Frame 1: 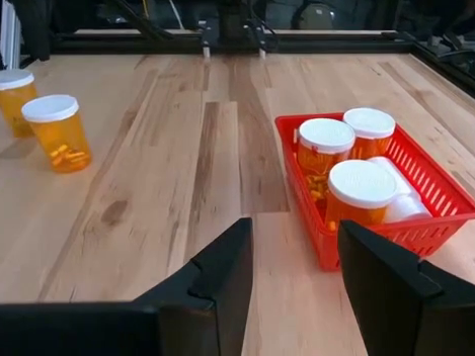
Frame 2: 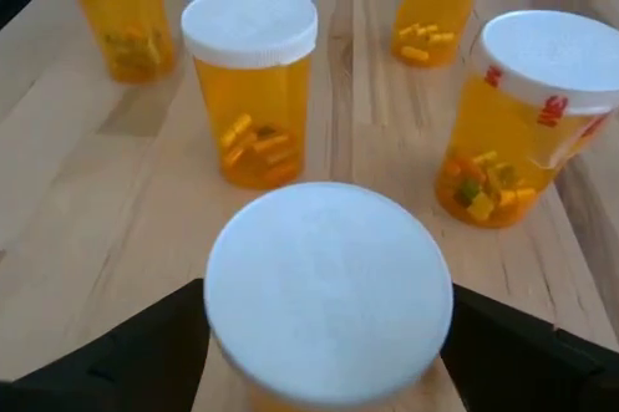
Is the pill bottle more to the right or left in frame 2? right
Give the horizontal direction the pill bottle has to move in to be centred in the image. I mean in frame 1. right
